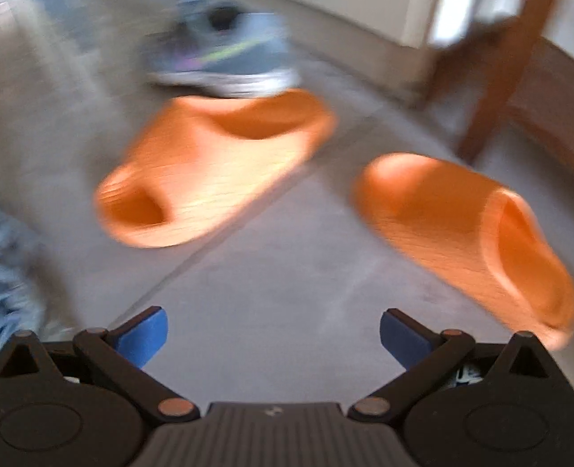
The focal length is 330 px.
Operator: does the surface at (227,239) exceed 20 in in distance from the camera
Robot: Nope
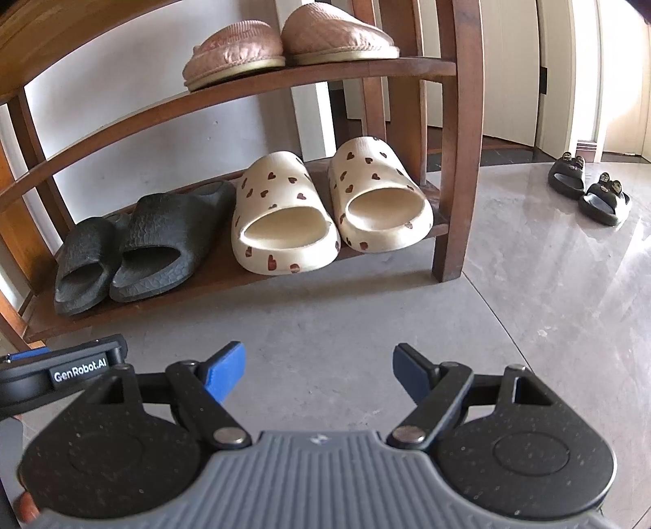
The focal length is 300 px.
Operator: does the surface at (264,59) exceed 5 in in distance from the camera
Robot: Yep
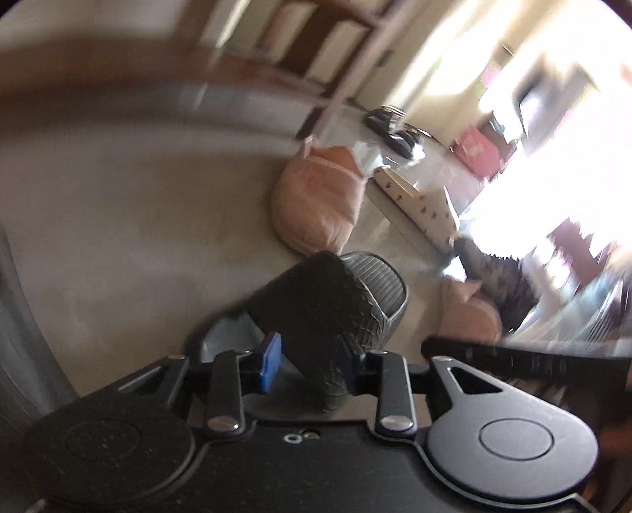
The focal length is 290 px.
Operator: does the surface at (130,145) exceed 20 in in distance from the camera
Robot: Nope
